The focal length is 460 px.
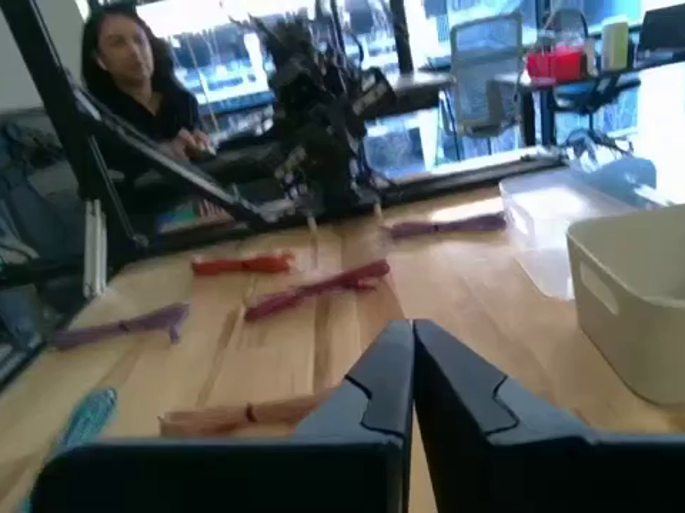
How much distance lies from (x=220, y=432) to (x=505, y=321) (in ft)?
0.830

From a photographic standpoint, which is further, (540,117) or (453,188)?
(540,117)

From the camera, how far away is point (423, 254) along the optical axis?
564 mm

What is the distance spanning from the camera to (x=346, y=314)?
0.472 m

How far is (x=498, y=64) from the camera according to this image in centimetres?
277.3

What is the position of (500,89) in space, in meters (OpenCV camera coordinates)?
(0.990, -1.051, 2.824)

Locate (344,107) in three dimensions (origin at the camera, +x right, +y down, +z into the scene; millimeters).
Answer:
(4, -180, 556)

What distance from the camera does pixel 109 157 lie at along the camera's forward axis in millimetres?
728

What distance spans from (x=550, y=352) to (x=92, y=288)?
24.36 inches

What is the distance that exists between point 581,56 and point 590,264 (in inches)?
98.88

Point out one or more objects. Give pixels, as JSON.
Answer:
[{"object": "person", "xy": [137, 71]}]

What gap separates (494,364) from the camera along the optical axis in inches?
13.91

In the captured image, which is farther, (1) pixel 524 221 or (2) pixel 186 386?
(1) pixel 524 221

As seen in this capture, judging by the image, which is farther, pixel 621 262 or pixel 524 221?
pixel 524 221

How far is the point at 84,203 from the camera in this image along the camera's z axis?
750 mm

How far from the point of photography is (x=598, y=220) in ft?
1.167

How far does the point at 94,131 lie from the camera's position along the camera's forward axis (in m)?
0.696

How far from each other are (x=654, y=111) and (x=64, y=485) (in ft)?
14.645
